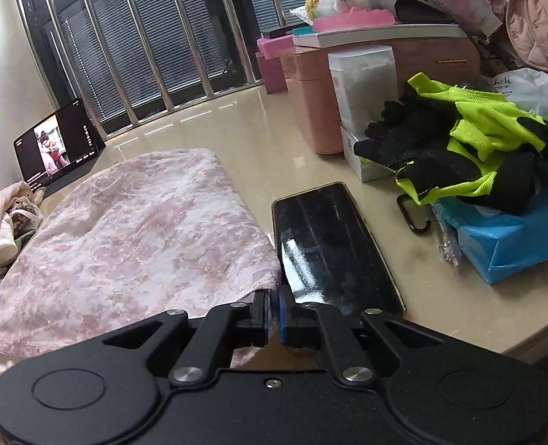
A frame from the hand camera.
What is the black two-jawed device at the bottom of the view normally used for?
Grasping and holding objects.
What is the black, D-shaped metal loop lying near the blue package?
A carabiner clip.
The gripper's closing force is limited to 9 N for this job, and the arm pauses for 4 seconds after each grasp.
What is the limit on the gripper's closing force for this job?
The closing force is limited to 9 N.
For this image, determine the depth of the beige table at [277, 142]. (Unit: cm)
39.7 cm
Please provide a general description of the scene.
A glossy beige surface beside a barred window holds a patterned pink and white cloth, a dark device lying flat, and an assortment of containers and packages. A device with a lit screen stands at the far left, and a black and neon yellow fabric item lies on the right. The black gripper occupies the bottom of the view.
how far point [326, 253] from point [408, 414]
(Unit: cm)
16.6 cm
